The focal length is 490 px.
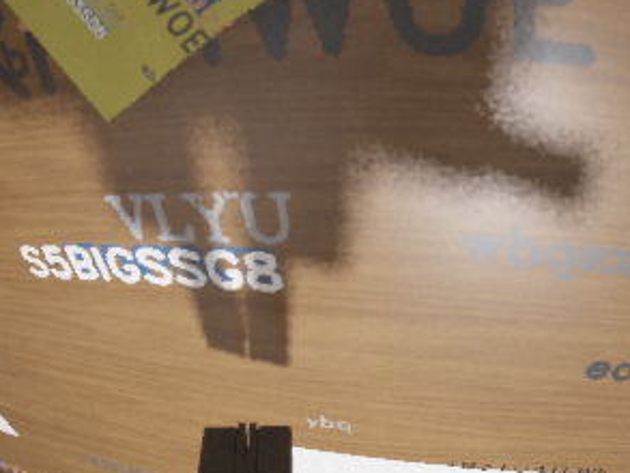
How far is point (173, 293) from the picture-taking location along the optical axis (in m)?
0.148

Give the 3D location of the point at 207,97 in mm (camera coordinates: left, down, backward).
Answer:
(24, -32, -106)

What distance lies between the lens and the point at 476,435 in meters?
0.159

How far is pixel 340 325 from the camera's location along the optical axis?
14.0 cm

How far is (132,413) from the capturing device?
0.206 metres

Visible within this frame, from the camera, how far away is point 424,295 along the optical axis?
0.127 metres

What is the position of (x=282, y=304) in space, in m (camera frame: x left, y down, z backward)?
(0.009, 0.019, -0.140)

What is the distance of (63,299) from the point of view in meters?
0.164

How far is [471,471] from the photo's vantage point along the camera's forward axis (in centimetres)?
17.4

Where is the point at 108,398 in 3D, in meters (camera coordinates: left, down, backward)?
(0.095, 0.074, -0.203)

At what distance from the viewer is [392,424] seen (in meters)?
0.165

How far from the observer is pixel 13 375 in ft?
0.712
